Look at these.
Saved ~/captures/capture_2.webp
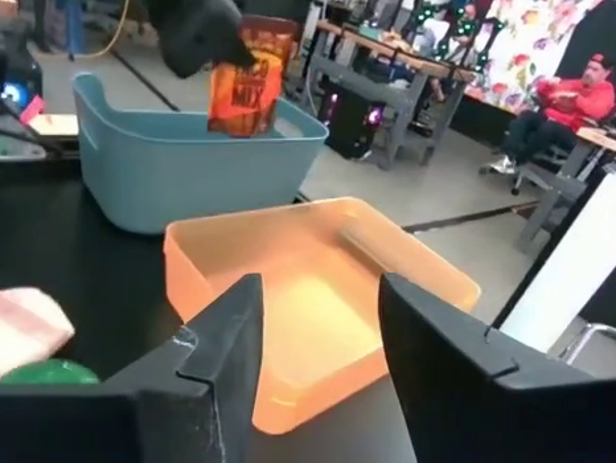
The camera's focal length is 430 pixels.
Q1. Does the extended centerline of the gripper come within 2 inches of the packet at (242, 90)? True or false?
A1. false

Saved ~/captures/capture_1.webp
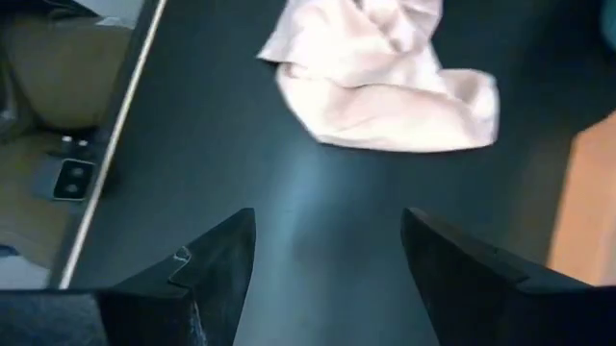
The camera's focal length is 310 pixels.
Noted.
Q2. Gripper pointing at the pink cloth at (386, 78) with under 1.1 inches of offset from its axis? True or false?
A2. false

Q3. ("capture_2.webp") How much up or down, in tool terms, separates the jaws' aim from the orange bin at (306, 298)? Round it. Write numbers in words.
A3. down by seven inches

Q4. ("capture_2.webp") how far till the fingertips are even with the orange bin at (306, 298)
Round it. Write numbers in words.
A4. eleven inches

